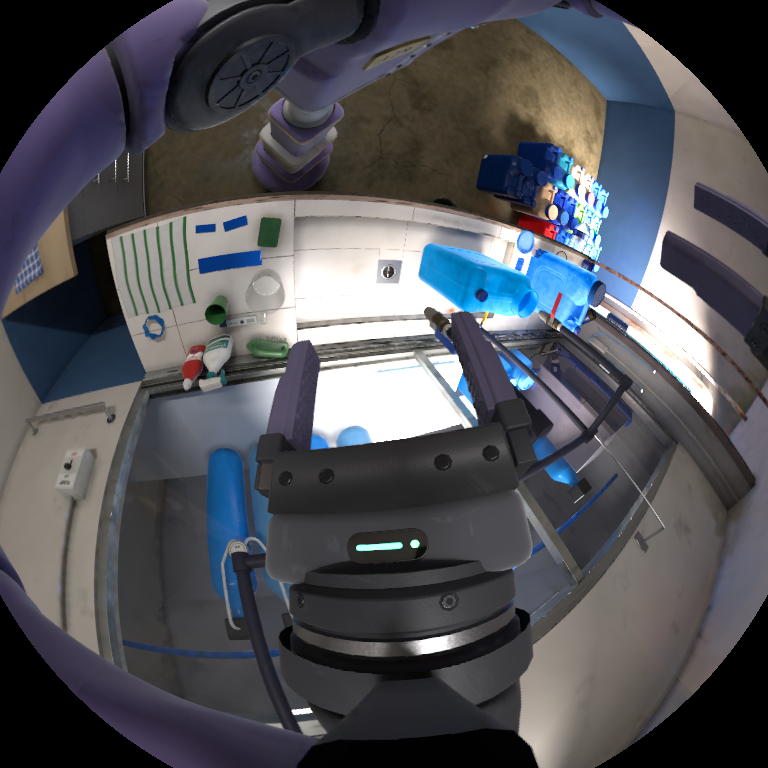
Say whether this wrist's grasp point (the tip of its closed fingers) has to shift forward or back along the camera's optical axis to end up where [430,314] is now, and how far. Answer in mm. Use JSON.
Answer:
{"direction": "forward", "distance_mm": 443}

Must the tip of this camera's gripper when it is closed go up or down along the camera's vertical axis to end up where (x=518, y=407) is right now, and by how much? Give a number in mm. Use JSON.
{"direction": "down", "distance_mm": 31}

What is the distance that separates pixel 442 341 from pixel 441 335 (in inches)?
0.47

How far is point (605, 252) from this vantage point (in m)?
1.929

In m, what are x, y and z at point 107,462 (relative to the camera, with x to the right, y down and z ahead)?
(-0.831, 0.236, 0.452)

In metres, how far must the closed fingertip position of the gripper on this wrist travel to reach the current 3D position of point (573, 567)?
0.753

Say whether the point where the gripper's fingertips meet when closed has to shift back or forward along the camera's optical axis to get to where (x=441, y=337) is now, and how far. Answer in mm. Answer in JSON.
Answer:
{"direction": "forward", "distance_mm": 374}

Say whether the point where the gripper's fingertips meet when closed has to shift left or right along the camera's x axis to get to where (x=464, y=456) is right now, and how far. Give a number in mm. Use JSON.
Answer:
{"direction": "right", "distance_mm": 22}

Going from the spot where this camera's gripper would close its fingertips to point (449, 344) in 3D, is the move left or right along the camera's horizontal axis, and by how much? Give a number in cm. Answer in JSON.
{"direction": "right", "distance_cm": 12.4}

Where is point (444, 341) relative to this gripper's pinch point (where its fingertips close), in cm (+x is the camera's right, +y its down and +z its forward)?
(11.8, -5.9, 36.6)

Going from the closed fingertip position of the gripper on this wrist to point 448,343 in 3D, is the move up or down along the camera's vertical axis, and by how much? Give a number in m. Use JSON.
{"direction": "up", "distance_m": 0.053}

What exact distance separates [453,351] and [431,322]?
106mm

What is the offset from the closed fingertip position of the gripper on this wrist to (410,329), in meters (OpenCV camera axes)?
(0.118, -0.217, 1.013)

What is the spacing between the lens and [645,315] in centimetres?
167.7

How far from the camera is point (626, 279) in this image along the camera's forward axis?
102.3 centimetres

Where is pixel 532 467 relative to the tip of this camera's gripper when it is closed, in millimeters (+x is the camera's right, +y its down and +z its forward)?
(350, 219, 403)

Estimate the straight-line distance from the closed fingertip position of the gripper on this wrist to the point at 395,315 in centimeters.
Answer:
103.8

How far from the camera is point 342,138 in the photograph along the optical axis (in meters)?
1.075

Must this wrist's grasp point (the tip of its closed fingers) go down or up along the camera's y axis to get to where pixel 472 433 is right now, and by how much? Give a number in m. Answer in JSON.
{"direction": "down", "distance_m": 0.036}
